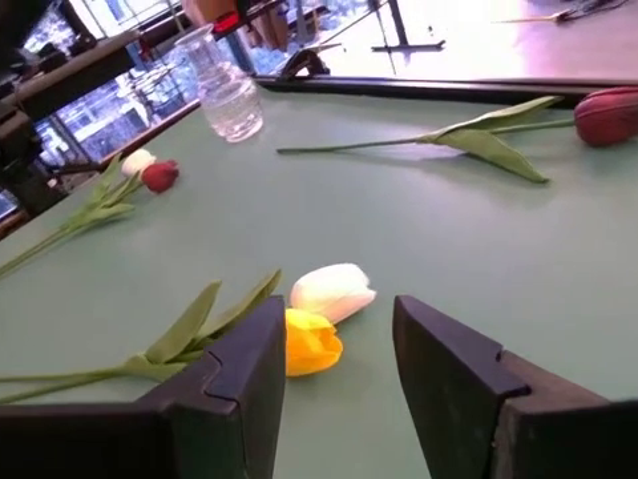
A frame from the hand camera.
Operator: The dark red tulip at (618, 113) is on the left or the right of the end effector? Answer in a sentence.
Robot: For alignment with the dark red tulip at (618, 113), the direction of travel is right.
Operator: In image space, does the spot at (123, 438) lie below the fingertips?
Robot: Yes.
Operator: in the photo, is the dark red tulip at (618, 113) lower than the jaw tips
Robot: No.
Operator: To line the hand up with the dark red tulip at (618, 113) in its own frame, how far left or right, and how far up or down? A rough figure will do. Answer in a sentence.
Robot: The sideways and vertical offset from the gripper's axis to the dark red tulip at (618, 113) is 17 cm right and 4 cm up.
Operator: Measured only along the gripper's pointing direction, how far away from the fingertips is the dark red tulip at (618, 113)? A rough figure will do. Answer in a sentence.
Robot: In the gripper's forward direction, the gap from the tips to the dark red tulip at (618, 113) measures 17 cm.
